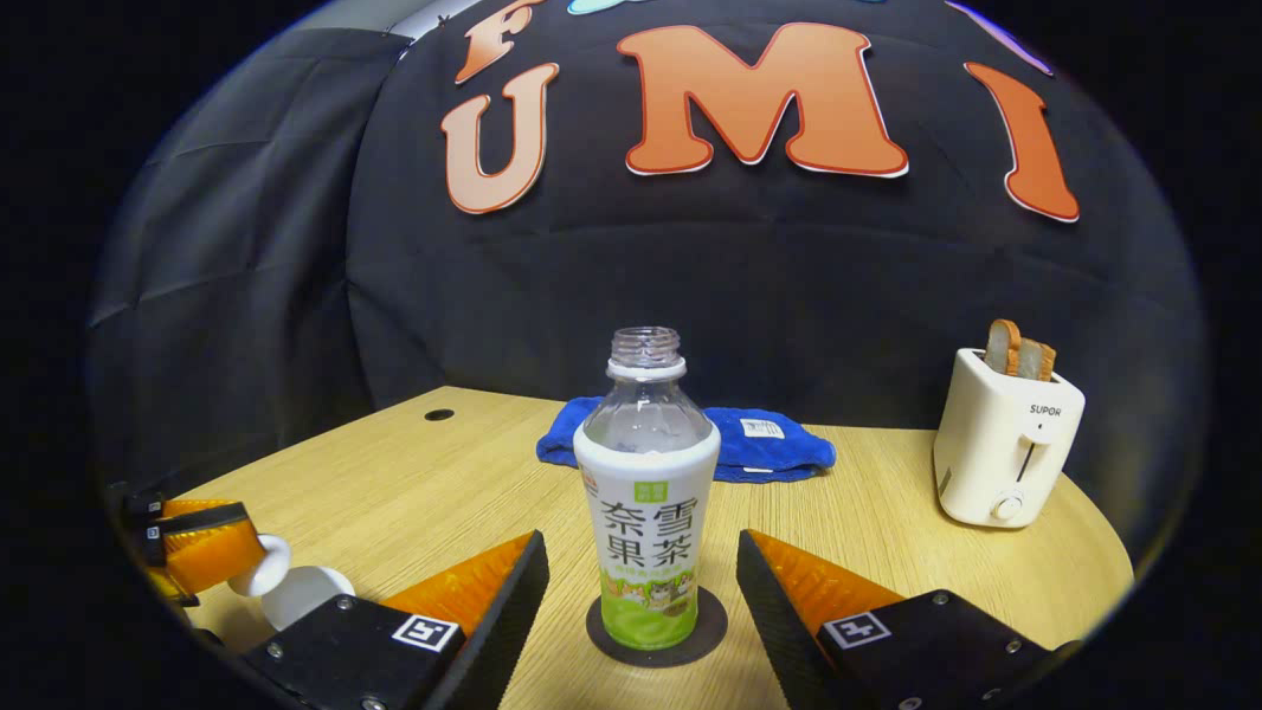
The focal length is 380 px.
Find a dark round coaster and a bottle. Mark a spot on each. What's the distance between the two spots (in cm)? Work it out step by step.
Dark round coaster: pixel (700, 643), depth ≈ 18.0 cm
Bottle: pixel (648, 436), depth ≈ 13.0 cm
Offset across the image ≈ 16.9 cm
Depth offset = 18.0 - 13.0 = 5.0 cm
Distance = sqrt(offset across the image^2 + depth offset^2) = sqrt(16.9^2 + 5.0^2) = 17.6 cm
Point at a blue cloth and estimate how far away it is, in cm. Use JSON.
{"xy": [790, 457], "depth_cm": 36.4}
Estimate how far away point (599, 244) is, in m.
0.500
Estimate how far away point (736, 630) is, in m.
0.190
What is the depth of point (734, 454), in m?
0.380
